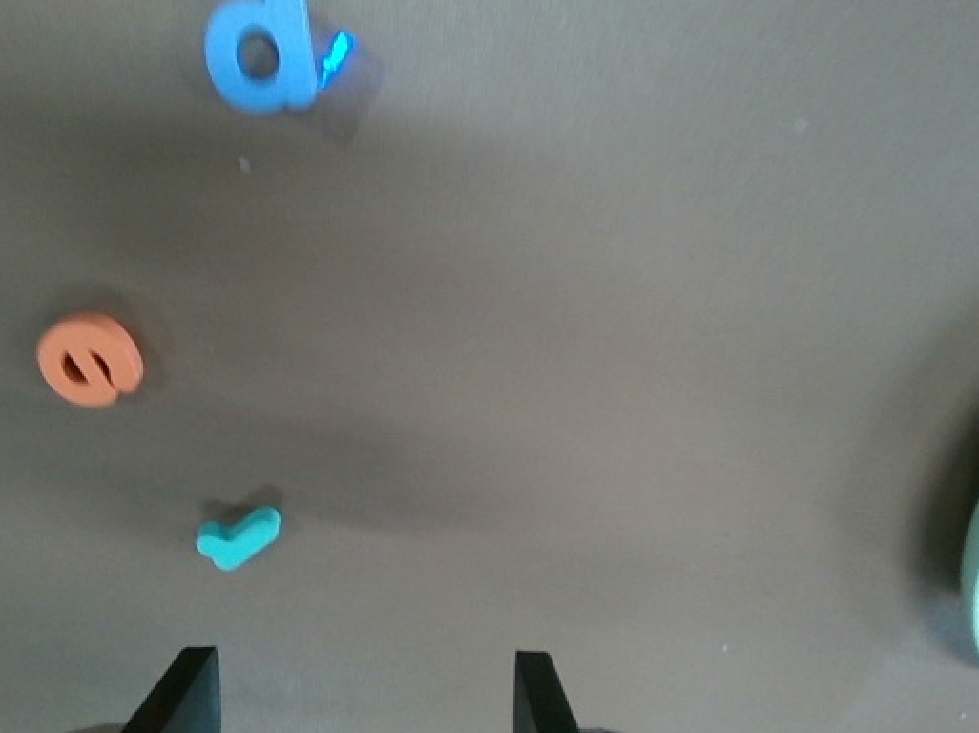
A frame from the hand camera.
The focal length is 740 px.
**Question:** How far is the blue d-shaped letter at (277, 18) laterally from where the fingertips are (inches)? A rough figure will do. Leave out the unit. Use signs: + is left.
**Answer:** 1

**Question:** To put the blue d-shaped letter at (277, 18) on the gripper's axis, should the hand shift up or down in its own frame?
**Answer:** up

